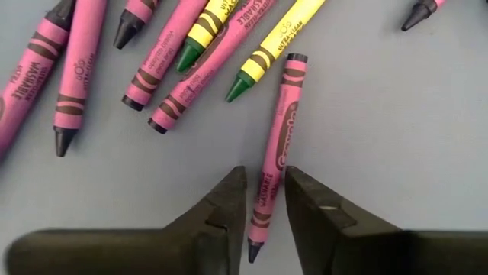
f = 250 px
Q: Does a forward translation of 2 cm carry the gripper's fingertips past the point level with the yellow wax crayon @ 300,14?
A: yes
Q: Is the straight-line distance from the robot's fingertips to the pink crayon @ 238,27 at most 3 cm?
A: no
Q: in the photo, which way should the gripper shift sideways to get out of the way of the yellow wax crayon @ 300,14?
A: left
